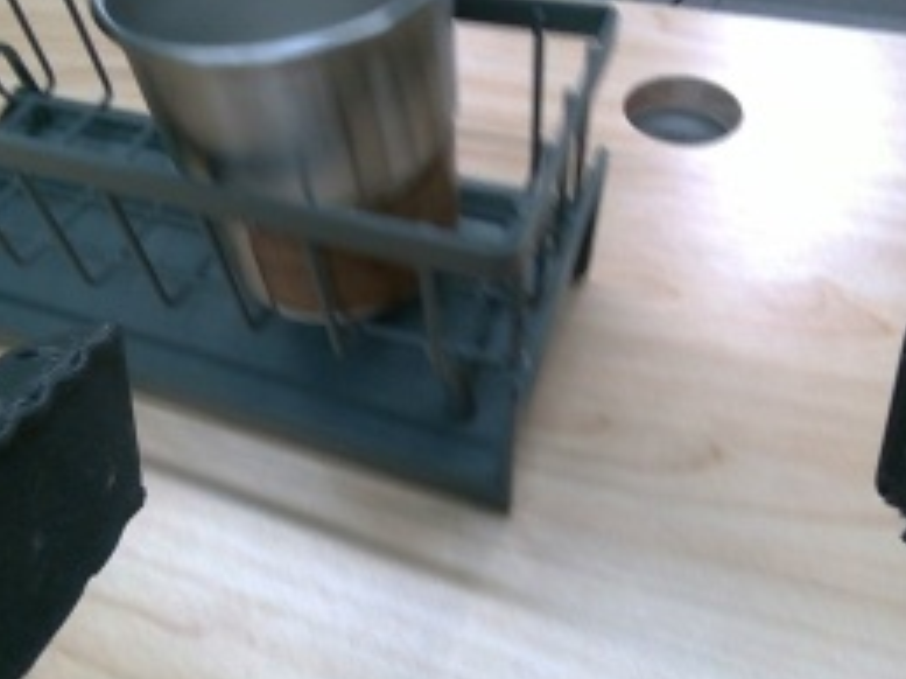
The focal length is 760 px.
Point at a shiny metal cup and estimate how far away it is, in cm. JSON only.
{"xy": [278, 8], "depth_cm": 20.0}
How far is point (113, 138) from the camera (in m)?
0.273
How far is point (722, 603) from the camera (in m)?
0.192
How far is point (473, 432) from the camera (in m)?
0.210
